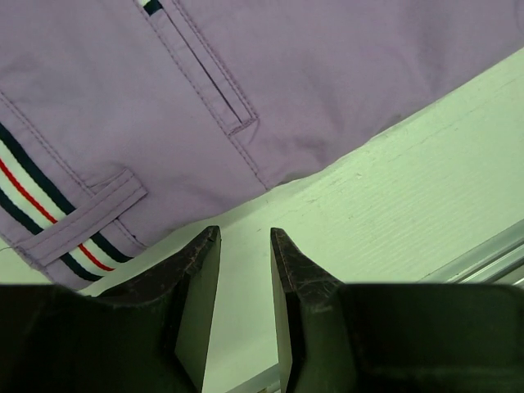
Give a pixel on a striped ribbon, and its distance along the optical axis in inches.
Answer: (x=50, y=205), 6 in
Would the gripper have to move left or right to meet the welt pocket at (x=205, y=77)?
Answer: Left
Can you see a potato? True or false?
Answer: False
